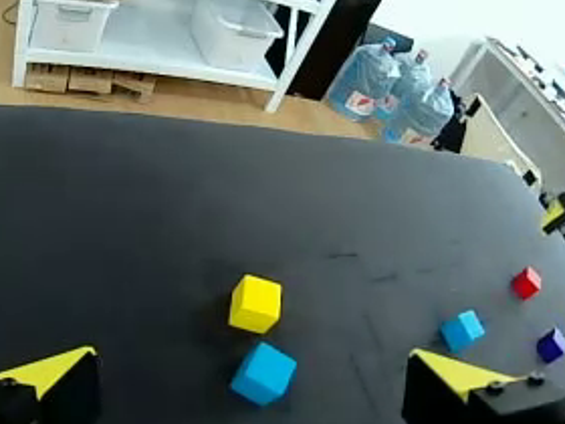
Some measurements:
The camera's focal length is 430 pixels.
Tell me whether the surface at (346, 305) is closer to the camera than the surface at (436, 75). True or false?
true
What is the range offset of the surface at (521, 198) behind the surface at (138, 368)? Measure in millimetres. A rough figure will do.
527 millimetres
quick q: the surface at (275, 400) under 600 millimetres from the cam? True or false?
true
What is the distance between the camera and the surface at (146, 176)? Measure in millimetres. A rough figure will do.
368 millimetres
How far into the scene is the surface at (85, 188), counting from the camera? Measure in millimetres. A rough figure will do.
327 millimetres
